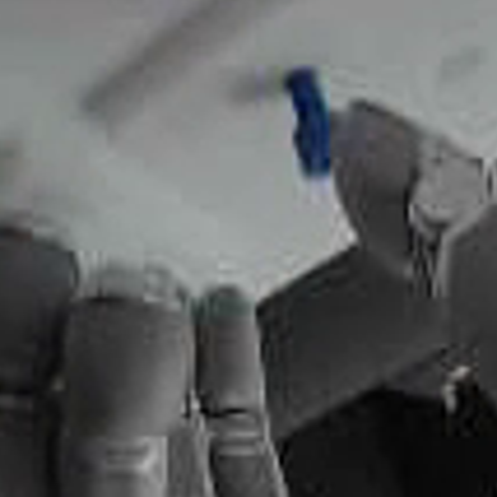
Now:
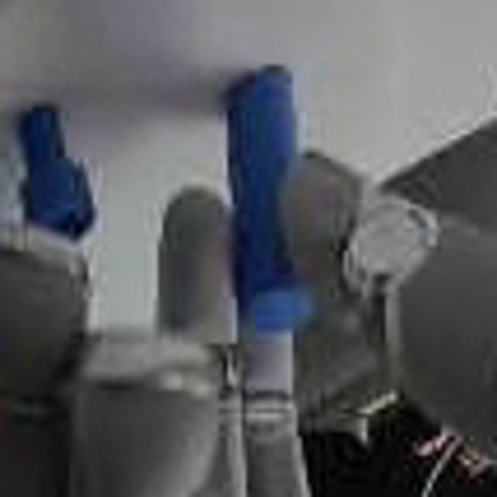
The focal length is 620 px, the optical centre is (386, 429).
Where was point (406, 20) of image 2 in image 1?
out of view
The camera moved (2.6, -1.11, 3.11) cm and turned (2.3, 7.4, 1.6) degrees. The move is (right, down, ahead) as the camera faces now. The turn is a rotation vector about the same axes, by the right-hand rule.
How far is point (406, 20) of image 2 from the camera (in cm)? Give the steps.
In image 1: out of view, so can't triangulate
Depth ~ 14.4 cm
